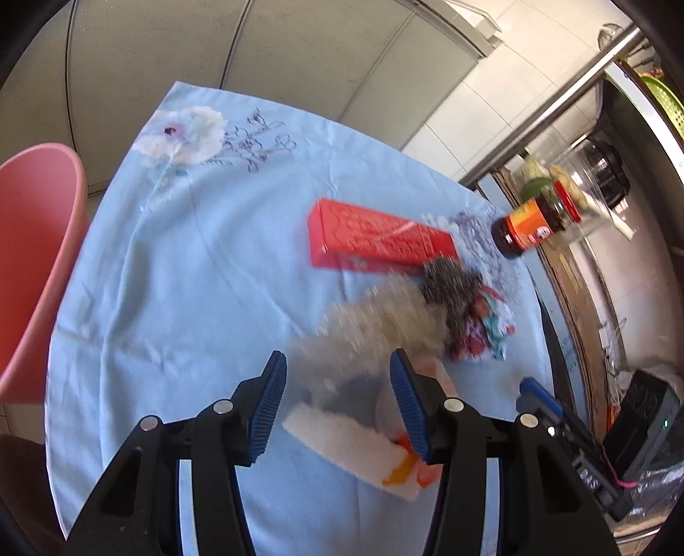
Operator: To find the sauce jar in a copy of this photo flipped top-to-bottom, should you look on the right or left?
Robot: right
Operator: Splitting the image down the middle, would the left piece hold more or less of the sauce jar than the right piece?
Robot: less
